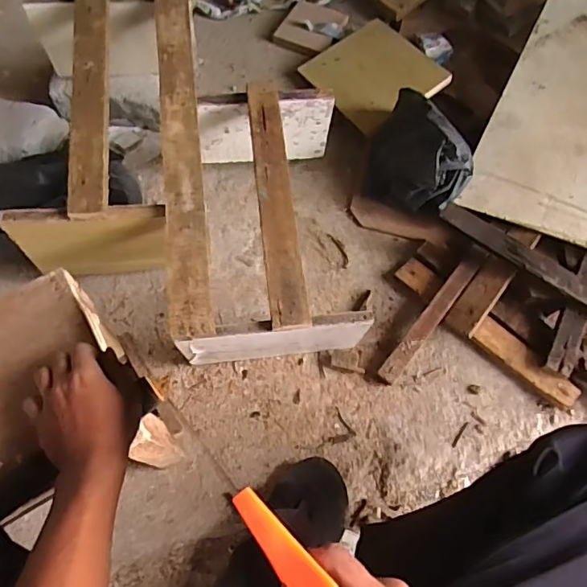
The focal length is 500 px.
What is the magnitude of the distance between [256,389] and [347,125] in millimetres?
483

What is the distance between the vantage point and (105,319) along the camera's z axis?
2.554 feet

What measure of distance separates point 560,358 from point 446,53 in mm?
624

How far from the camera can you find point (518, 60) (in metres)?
0.881

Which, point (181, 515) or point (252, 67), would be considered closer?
point (181, 515)

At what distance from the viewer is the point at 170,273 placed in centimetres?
62.7

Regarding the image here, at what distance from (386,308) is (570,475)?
371mm

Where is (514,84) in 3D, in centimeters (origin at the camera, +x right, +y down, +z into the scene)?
(37.8, -35.9, 86.2)

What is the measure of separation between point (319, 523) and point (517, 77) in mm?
786

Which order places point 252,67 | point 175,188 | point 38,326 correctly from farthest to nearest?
point 252,67
point 175,188
point 38,326

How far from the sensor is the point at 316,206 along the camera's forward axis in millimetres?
865

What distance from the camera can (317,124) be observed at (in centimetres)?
79.5

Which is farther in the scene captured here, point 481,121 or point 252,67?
point 252,67

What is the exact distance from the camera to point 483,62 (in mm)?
923

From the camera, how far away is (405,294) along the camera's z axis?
79.8 centimetres

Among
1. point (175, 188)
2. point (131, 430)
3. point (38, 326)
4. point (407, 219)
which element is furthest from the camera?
point (407, 219)

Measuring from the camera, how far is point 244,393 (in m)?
0.736

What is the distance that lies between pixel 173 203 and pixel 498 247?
0.465 metres

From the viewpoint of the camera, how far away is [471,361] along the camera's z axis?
76.1cm

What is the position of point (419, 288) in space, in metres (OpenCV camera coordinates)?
(0.198, -0.008, 0.792)

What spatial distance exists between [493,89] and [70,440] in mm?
848

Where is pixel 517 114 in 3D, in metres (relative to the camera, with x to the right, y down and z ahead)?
(0.374, -0.299, 0.840)

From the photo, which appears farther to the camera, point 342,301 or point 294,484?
point 342,301
